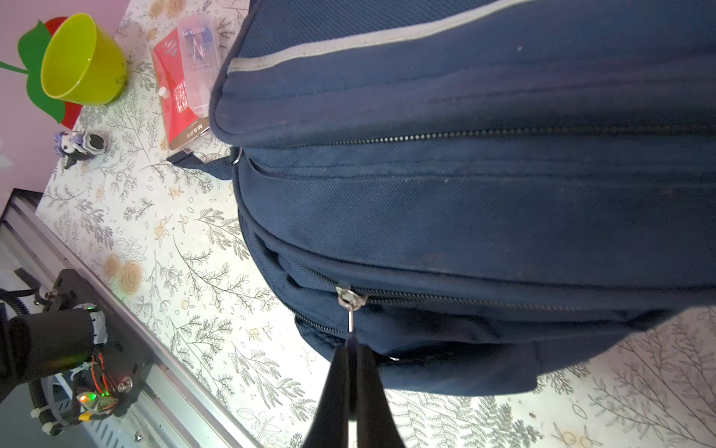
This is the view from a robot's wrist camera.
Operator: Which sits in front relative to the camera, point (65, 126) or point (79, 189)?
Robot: Point (79, 189)
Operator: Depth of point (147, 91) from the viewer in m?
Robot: Around 0.351 m
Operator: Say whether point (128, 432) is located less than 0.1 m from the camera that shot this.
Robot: Nope
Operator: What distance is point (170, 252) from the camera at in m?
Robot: Around 0.294 m
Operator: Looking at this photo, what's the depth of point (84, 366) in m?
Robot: Around 0.283 m
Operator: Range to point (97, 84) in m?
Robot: Around 0.331 m
